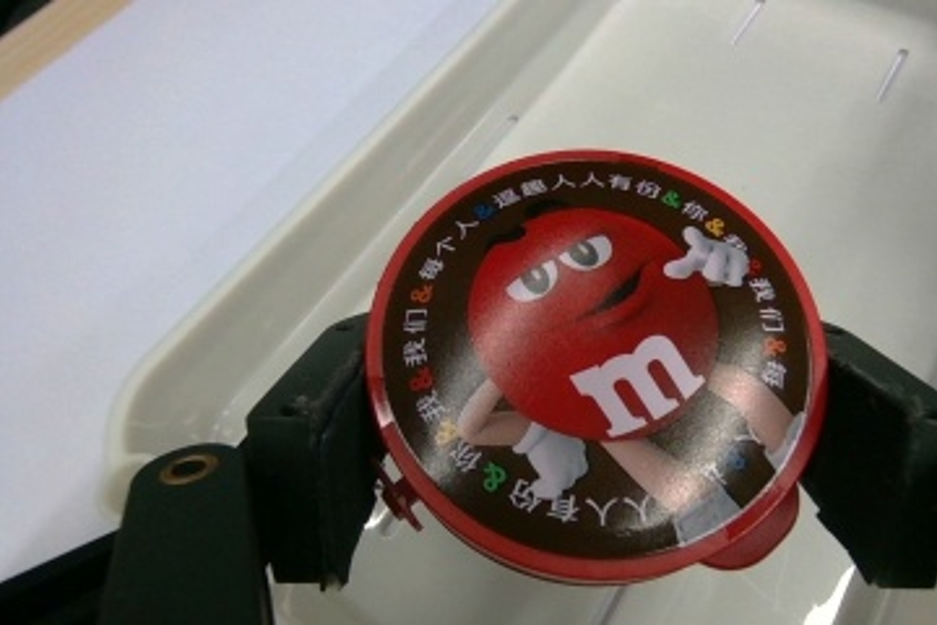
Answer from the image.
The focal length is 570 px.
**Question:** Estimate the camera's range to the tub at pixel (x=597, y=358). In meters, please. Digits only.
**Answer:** 0.068

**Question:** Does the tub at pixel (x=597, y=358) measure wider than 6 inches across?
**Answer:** No

